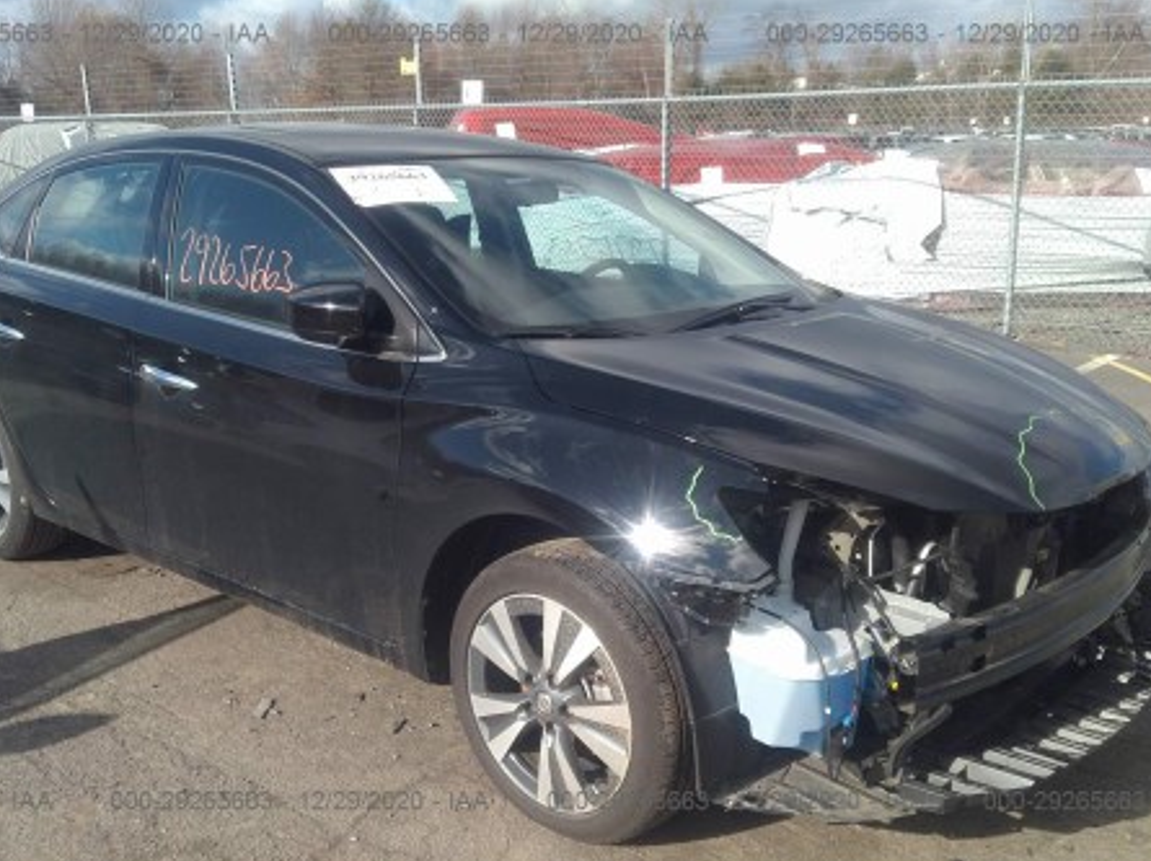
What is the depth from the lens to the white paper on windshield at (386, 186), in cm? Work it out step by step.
Edges: (330, 170), (457, 201)
Actual span across the view ≈ 39.9 cm
Span in the image = √((457 − 330)² + (201 − 170)²) = 131 px
Focal length ≈ 1220 px
Depth = focal length × actual span / span in the image = 1220 × 39.9 / 131 = 371.6 cm
